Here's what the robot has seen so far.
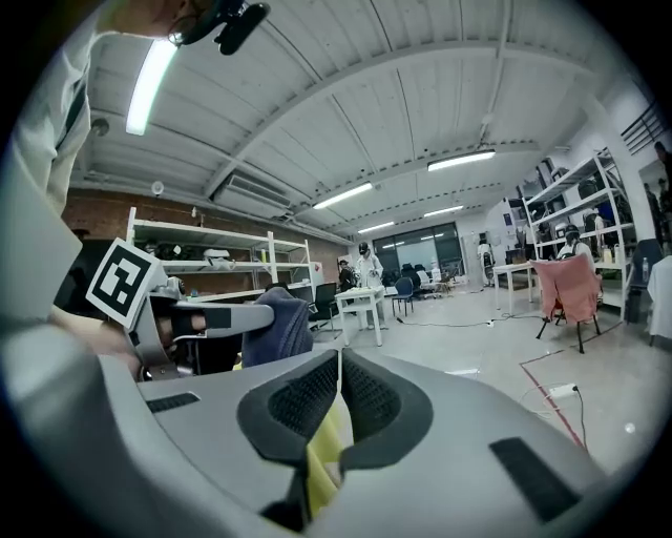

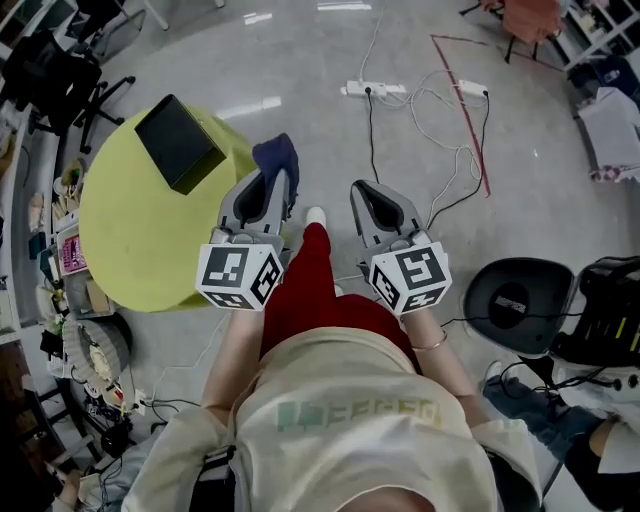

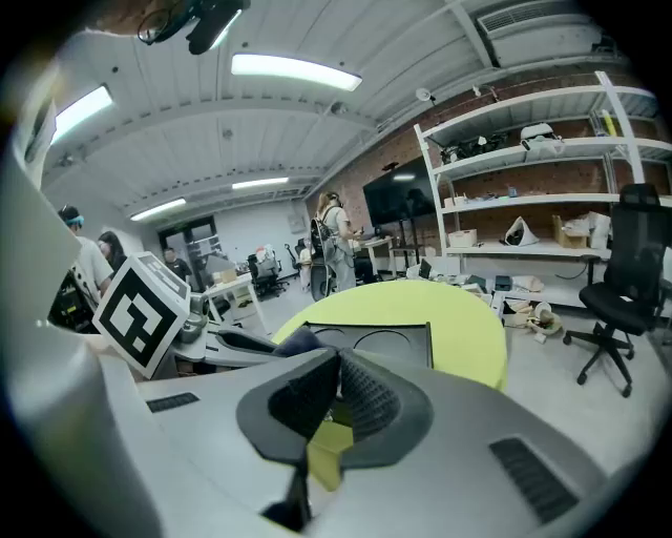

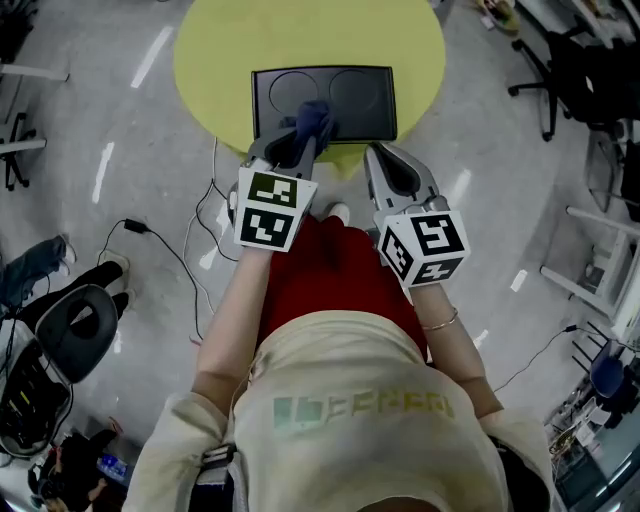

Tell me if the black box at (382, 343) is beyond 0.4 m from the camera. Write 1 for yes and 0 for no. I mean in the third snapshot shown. 0
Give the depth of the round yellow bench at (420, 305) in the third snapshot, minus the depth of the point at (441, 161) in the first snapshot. -1.58 m
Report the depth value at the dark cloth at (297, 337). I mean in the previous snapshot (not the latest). approximately 0.19 m
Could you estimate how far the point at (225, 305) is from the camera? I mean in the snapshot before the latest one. approximately 1.90 m
